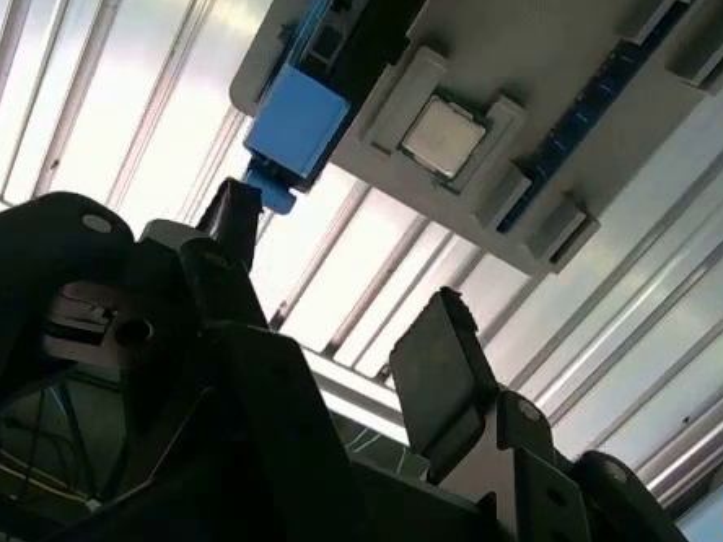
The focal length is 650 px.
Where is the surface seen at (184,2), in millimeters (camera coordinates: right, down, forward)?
(-88, -133, 320)

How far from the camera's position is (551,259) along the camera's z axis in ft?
1.197

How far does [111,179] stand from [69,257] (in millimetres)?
292

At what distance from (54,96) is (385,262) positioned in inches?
8.15

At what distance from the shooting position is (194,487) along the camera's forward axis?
71mm

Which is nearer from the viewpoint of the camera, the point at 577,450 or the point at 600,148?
the point at 600,148

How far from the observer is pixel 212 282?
0.105 m

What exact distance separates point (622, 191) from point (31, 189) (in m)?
0.336

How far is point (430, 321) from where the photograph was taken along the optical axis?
15.0 cm

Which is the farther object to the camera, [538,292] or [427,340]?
[538,292]

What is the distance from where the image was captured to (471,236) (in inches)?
14.88

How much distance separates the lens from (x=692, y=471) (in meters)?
0.479

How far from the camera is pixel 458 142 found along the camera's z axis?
1.116 feet

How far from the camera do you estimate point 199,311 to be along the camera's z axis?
9.7 centimetres

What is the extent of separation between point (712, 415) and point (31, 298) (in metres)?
0.476

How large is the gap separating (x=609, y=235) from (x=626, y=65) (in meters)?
0.104

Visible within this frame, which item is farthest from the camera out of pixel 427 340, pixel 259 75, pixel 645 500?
pixel 259 75

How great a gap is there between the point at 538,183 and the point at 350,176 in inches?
3.88

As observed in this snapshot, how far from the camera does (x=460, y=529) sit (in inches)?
3.48

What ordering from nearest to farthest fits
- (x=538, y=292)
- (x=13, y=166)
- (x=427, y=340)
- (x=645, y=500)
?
(x=645, y=500), (x=427, y=340), (x=13, y=166), (x=538, y=292)

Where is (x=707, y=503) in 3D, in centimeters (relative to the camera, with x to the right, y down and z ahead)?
(23.2, 15.7, 44.8)

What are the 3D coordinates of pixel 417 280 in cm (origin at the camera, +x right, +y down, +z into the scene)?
(3.3, 0.6, 39.8)

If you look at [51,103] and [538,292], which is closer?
[51,103]
